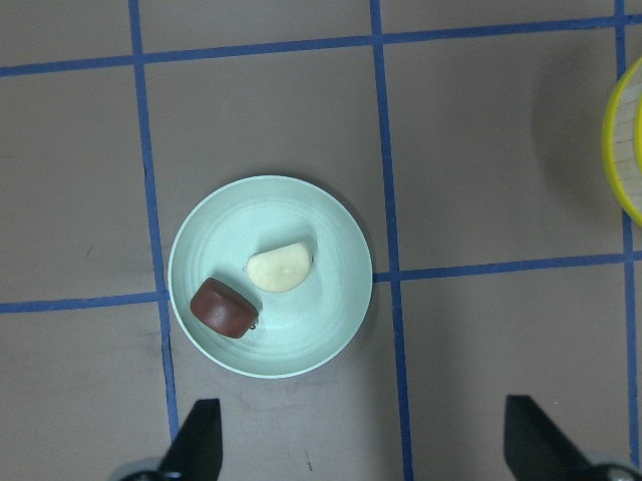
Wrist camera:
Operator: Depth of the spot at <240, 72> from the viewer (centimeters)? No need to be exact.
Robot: 47 cm
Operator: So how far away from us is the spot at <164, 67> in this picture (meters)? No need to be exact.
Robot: 0.47 m
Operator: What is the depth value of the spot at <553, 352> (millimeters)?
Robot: 487 mm
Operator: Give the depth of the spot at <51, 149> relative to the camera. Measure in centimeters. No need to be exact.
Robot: 47 cm
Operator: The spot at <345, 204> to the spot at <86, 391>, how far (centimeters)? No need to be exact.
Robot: 34 cm
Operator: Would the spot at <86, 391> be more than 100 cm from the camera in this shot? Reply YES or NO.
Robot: NO
